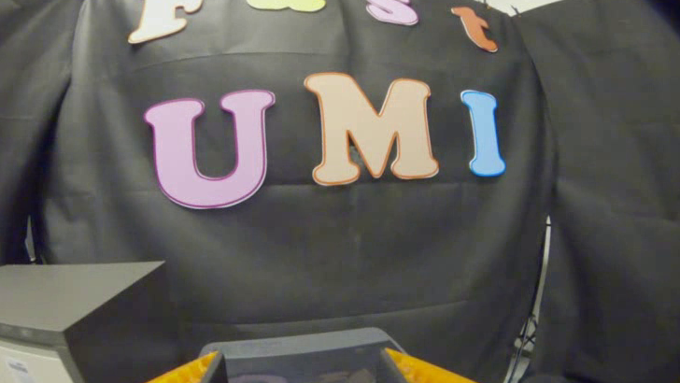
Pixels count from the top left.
i need the depth for the spot at pixel x=319, y=256
[cm] Roughly is fine. roughly 69 cm
Which is further into the scene, the spot at pixel x=369, y=49 or the spot at pixel x=217, y=120? the spot at pixel x=369, y=49
what depth is the spot at pixel x=502, y=334 at
[cm] Roughly is fine. roughly 85 cm
what is distance between the spot at pixel x=369, y=49 and the spot at pixel x=406, y=164
[cm] Roughly is fine. roughly 37 cm
